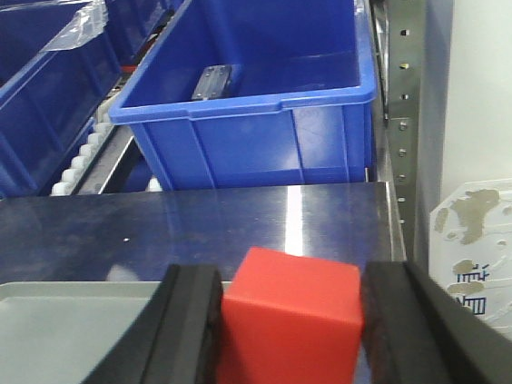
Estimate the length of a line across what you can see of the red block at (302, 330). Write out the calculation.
Physical size ≈ 3.1 cm
Edges: (224, 325), (361, 334)
Apparent size = √((361 - 224)² + (334 - 325)²) = 137 px
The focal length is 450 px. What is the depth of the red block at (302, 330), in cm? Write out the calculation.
Distance = focal length × physical size / apparent size = 450 × 3.1 / 137 = 10.2 cm
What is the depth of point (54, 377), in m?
0.412
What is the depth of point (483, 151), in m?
0.812
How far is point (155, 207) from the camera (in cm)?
62.5
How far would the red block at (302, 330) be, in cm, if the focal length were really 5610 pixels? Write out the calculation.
Distance = focal length × physical size / apparent size = 5610 × 3.1 / 137 = 126.9 cm
